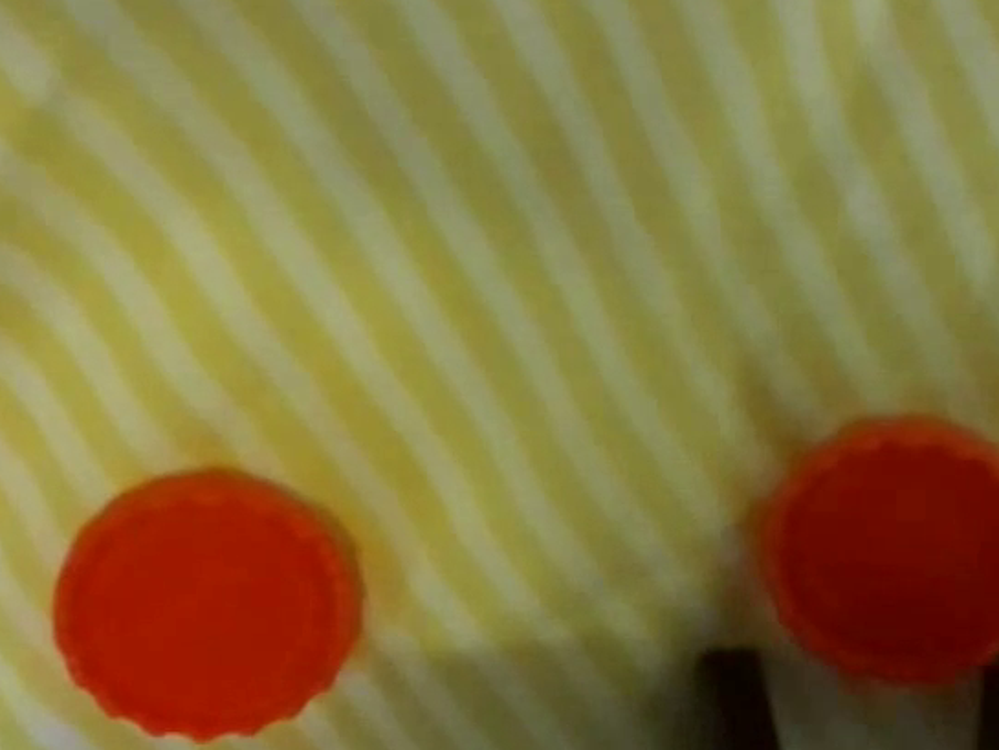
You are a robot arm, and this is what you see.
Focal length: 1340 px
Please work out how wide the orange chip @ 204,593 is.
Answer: 0.031 m
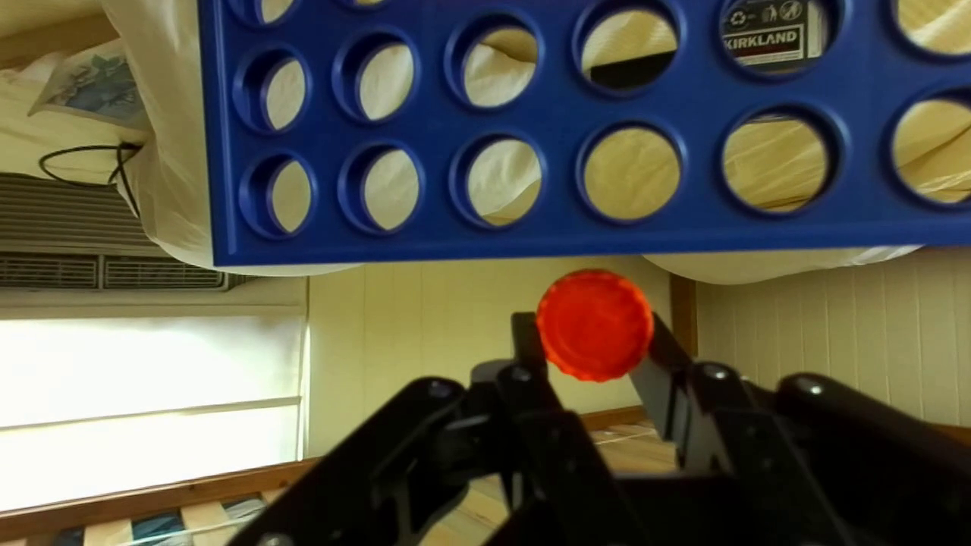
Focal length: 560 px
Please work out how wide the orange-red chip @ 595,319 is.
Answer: 0.030 m
